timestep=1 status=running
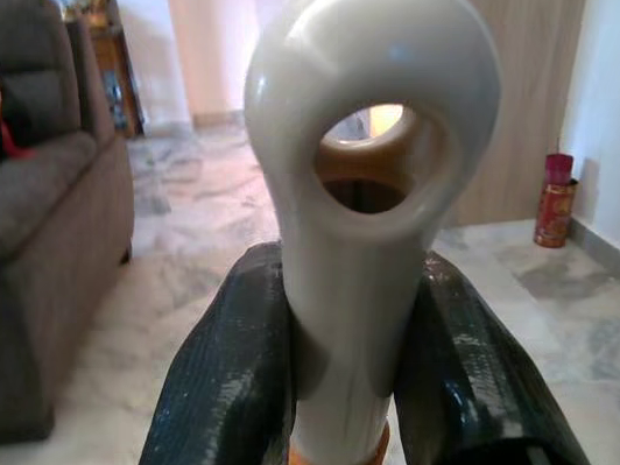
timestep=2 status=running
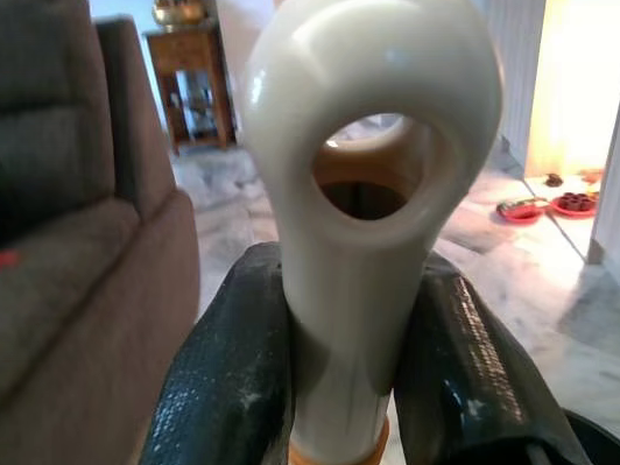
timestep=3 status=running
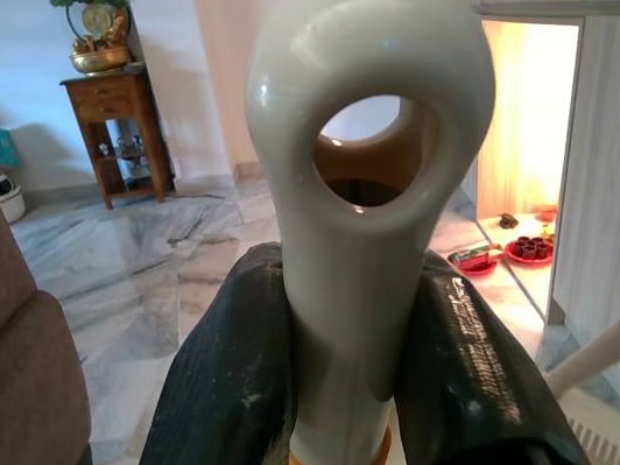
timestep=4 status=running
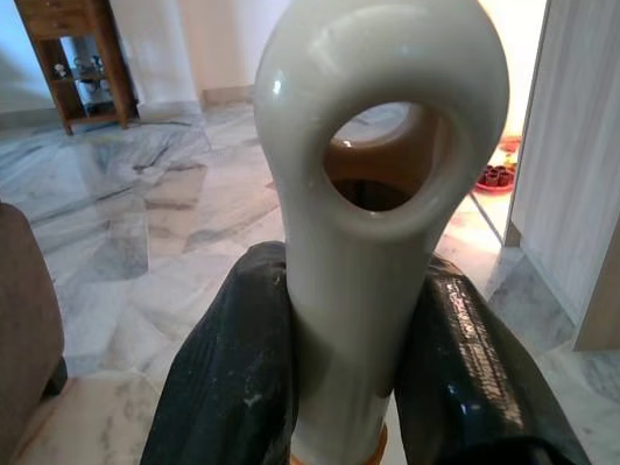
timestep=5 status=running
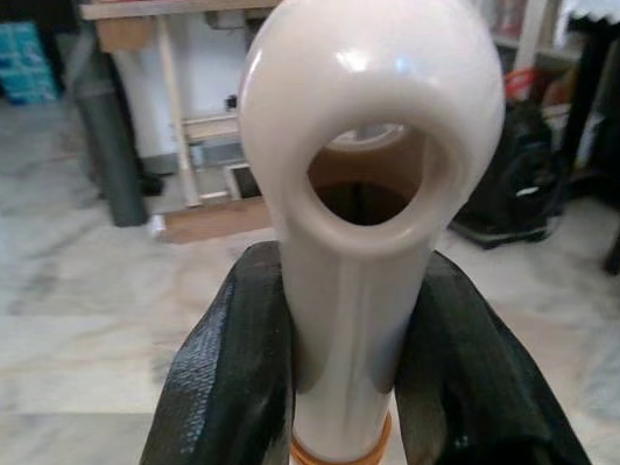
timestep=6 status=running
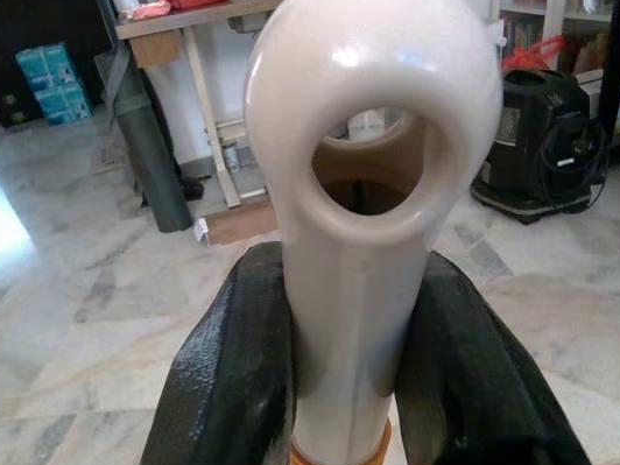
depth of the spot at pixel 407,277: 6.6 centimeters
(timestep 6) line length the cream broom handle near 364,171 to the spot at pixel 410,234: 1.4 centimeters
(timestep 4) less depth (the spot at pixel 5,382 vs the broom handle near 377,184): the broom handle near 377,184
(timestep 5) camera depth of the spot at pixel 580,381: 101.7 centimeters
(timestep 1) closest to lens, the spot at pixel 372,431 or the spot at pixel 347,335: the spot at pixel 347,335
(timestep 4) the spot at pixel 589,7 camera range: 88.8 centimeters
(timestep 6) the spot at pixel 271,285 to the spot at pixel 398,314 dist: 2.1 centimeters
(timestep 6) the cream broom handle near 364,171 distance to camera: 7.0 centimeters
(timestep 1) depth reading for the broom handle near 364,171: 6.8 centimeters
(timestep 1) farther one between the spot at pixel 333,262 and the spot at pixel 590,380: the spot at pixel 590,380
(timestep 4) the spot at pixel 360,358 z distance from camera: 7.4 centimeters
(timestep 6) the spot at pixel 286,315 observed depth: 7.3 centimeters
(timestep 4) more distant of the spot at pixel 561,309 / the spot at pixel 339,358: the spot at pixel 561,309
